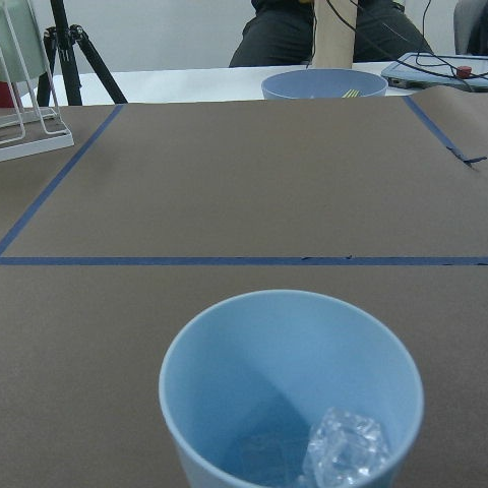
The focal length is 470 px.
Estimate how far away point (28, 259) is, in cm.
35.8
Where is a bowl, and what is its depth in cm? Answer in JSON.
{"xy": [312, 81], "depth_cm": 83.3}
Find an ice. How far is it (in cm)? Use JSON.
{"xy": [348, 446], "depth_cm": 17.3}
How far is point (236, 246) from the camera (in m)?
0.36
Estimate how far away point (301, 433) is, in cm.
20.9
